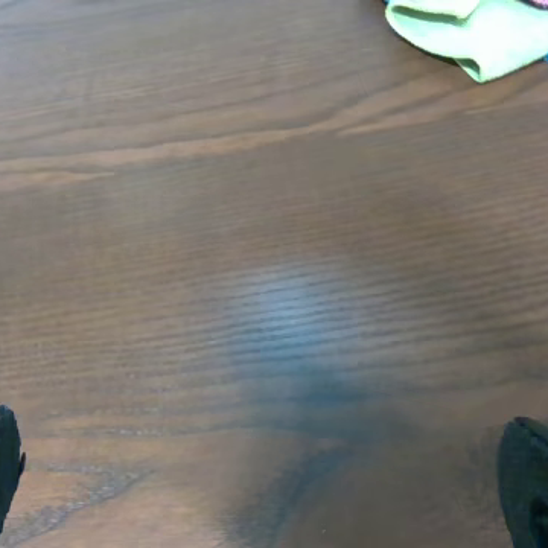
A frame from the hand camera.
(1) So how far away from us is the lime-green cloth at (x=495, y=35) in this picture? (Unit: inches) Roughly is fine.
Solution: Approximately 12 inches
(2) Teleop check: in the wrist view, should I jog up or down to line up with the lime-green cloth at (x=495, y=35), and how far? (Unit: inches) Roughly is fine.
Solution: 3 inches up
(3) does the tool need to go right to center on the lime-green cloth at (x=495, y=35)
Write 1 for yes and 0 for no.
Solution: 1
